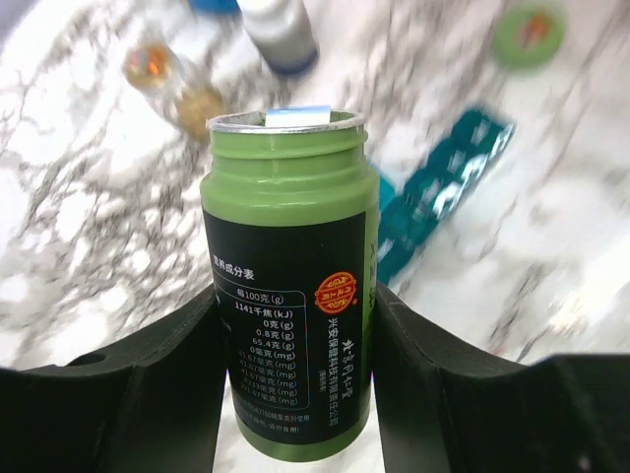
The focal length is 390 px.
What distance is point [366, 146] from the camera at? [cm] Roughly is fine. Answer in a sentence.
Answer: The range from the camera to point [366, 146] is 34 centimetres.
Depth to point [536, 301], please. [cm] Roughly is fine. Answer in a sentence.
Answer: In this image, the depth of point [536, 301] is roughly 29 centimetres.
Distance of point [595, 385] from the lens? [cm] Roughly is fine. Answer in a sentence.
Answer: Point [595, 385] has a depth from the camera of 3 centimetres.
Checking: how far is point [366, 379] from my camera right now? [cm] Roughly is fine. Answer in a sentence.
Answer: Point [366, 379] appears at a camera distance of 12 centimetres.
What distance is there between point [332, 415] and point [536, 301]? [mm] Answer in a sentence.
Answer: The actual distance between point [332, 415] and point [536, 301] is close to 235 millimetres.
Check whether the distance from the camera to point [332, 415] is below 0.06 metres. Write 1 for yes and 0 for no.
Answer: 0
